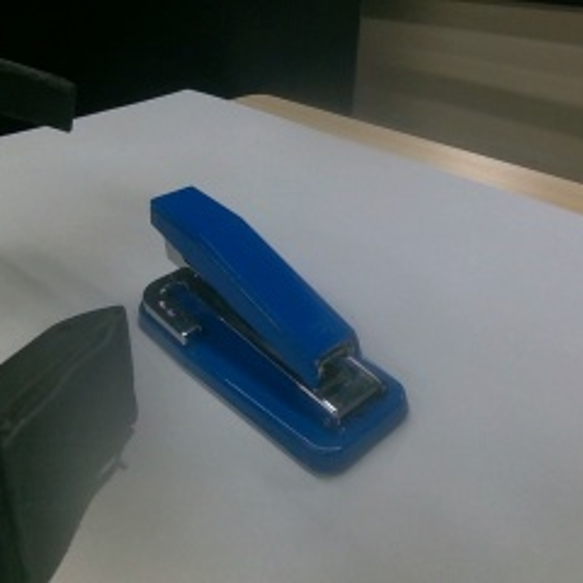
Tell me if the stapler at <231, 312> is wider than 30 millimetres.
Yes
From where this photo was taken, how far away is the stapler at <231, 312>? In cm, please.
22.1
